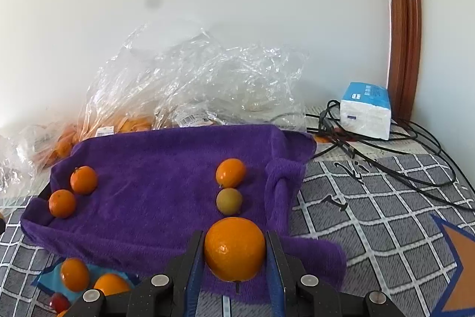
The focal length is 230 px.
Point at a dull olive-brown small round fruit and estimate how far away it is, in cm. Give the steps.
Position in the image: (229, 201)
Edge pixels: (216, 201), (242, 201)
Apparent span = 242 - 216 = 26 px
Actual span ≈ 2.5 cm
Distance from the camera = focal length · actual span / apparent span = 230 · 2.5 / 26 = 22.1 cm
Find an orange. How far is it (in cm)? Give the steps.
Position in the image: (235, 243)
Edge pixels: (204, 249), (265, 249)
Apparent span = 265 - 204 = 61 px
Actual span ≈ 2.8 cm
Distance from the camera = focal length · actual span / apparent span = 230 · 2.8 / 61 = 10.6 cm
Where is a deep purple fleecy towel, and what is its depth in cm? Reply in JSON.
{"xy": [156, 191], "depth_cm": 26.8}
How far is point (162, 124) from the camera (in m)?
0.354
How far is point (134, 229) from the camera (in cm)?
22.6
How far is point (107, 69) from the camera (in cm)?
34.9
